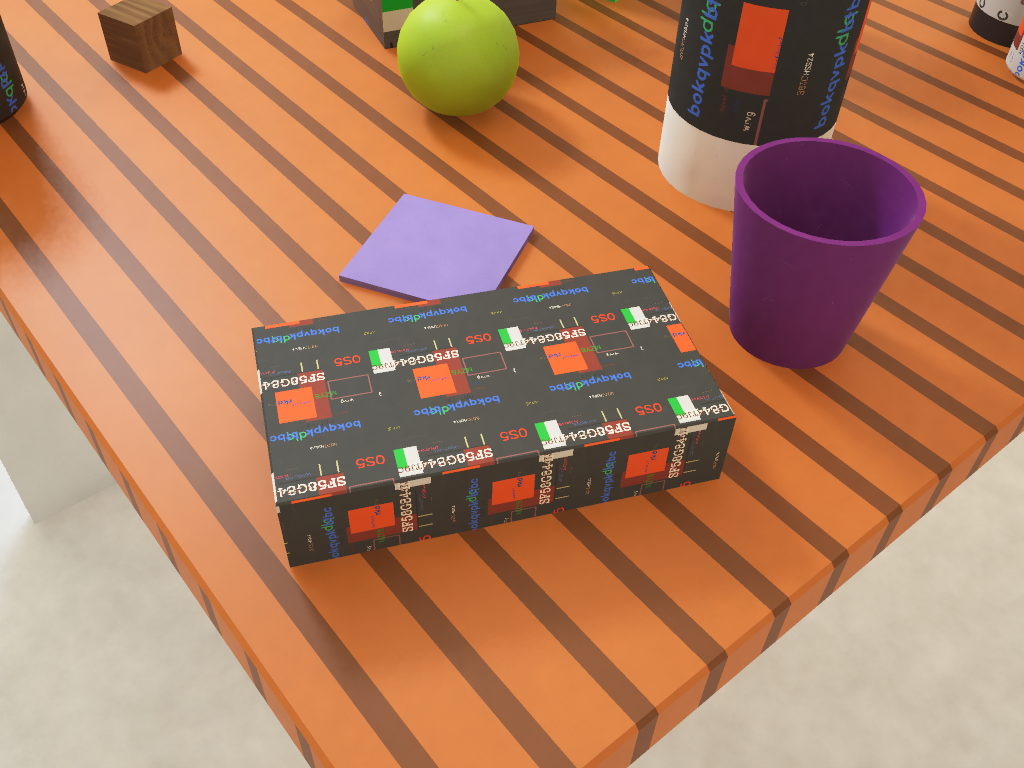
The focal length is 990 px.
The camera's distance to the block @ [140, 34] is greater than its distance to the box @ [482, 411] by 8.7 in.
The camera's distance to the tile @ [436, 252] is greater than its distance to the cup @ [803, 274] by 3.6 in.
The camera's distance to the surface at [850, 205] is greater than its distance to the surface at [515, 433] by 3.1 in.
The camera's distance to the surface at [723, 279] is greater than its distance to the surface at [515, 679] by 5.9 in.
The camera's distance to the surface at [489, 105] is greater than its distance to the surface at [799, 127] by 3.0 in.
The distance of the box @ [482, 411] from the surface at [723, 279] is about 6.8 in.
The distance from the block @ [140, 34] to the cup @ [803, 274] is 16.5 in.
From the lens, the surface at [491, 220] is about 19.7 in away.
